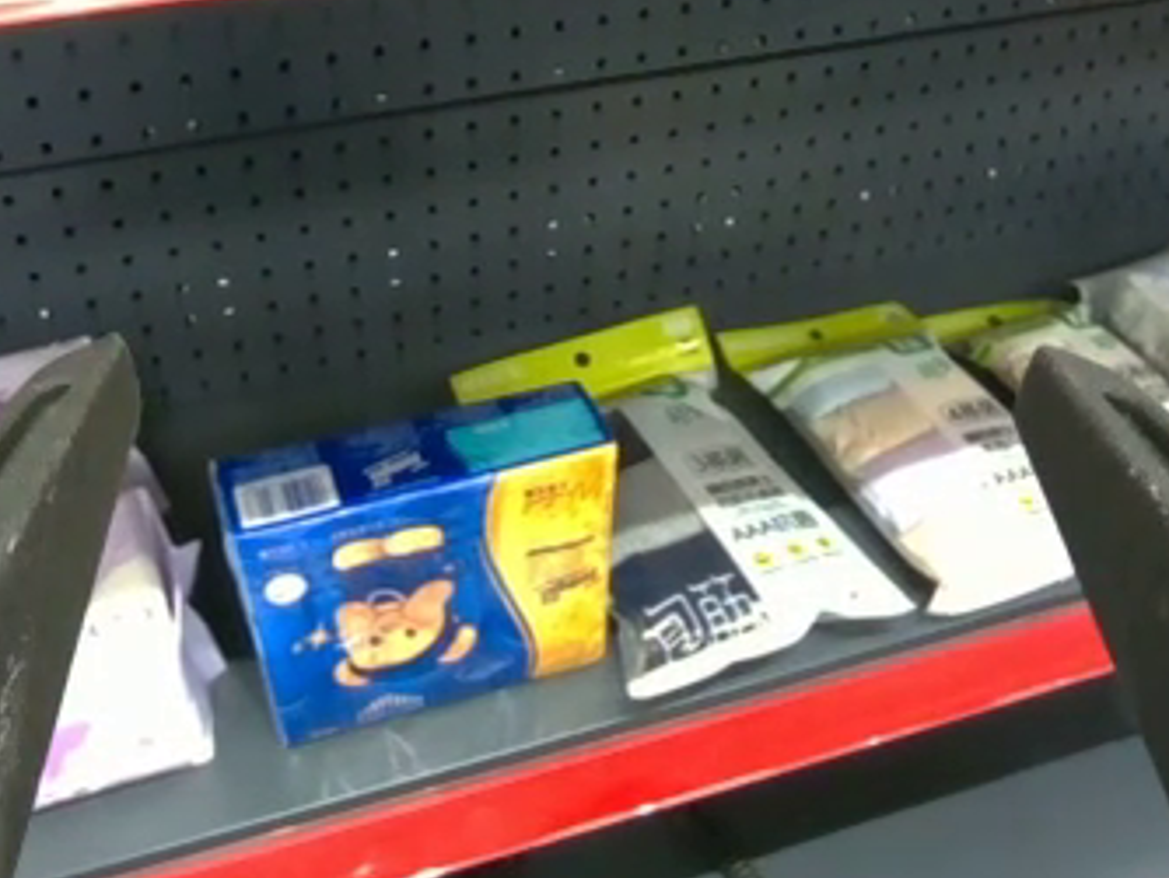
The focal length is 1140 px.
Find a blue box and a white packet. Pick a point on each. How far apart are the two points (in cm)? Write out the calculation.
Blue box: pixel (411, 529), depth ≈ 45.7 cm
White packet: pixel (901, 418), depth ≈ 64.6 cm
Gap in the image plane ≈ 26.8 cm
Depth gap = 64.6 − 45.7 = 18.9 cm
Distance = √(gap in the image plane² + depth gap²) = √(26.8² + 18.9²) = 32.8 cm
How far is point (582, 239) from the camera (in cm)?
68.4
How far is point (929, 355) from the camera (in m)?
0.69
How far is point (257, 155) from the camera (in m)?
0.60
